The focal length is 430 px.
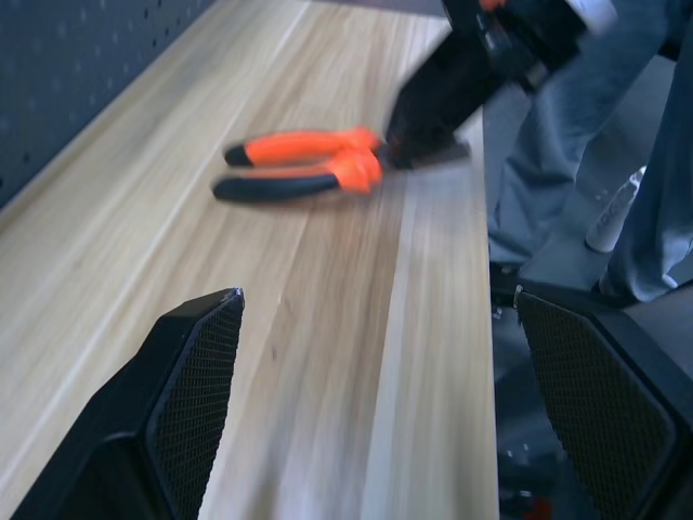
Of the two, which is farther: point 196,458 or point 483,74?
point 483,74

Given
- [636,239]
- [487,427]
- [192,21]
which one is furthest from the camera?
[636,239]

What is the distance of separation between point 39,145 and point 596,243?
47.96 inches

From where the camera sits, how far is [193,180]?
0.278 metres

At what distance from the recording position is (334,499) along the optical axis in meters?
0.166

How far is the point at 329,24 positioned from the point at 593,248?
0.996m

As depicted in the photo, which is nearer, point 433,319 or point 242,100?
point 433,319

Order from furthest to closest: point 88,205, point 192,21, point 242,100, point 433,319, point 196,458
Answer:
point 192,21 → point 242,100 → point 88,205 → point 433,319 → point 196,458

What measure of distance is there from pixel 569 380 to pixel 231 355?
0.232ft

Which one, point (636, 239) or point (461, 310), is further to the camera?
point (636, 239)

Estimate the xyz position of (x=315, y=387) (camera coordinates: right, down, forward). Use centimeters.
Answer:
(-1.4, 5.7, 19.5)

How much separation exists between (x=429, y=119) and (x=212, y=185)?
0.143 metres

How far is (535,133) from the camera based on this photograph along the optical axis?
2.594ft

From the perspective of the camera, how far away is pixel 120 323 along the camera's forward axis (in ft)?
0.683

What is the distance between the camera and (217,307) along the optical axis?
0.090 metres

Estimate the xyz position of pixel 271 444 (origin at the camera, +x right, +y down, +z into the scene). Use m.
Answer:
(-0.031, 0.076, 0.178)

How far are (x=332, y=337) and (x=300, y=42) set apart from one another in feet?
1.089

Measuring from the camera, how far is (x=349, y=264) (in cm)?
24.2

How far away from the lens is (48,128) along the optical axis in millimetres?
277

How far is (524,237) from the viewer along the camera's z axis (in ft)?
2.997

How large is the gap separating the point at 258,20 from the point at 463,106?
340 millimetres

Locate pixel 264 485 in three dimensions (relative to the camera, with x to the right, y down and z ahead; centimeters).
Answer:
(-3.2, 8.9, 16.8)

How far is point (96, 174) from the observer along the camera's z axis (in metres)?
0.276
